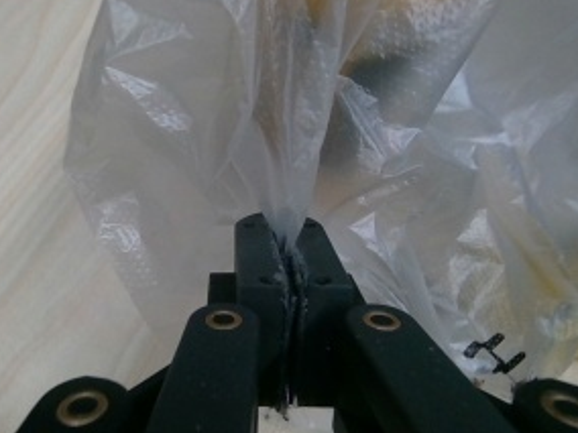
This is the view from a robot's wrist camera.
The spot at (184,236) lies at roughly 19 centimeters from the camera.
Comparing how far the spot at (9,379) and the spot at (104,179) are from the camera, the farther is the spot at (104,179).
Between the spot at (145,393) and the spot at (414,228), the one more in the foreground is the spot at (145,393).
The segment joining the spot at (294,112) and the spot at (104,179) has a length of 12 centimeters.
